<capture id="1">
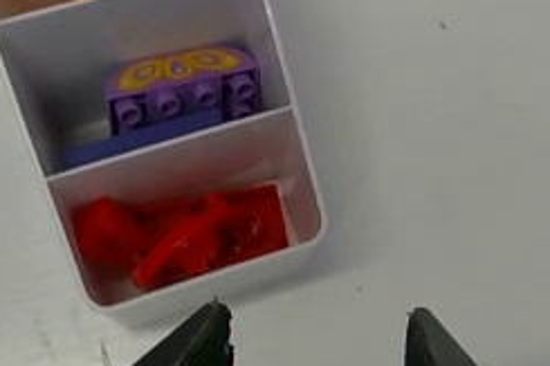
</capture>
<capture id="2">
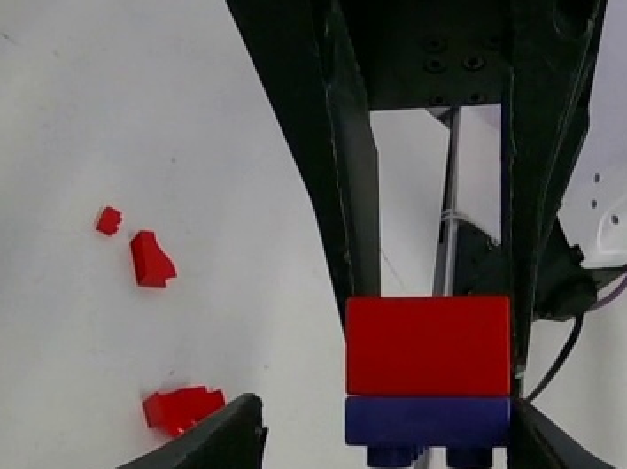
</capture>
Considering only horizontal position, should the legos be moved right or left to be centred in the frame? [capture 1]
right
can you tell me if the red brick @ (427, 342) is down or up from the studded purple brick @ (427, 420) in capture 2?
up
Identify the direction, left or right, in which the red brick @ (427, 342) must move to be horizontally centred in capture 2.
left
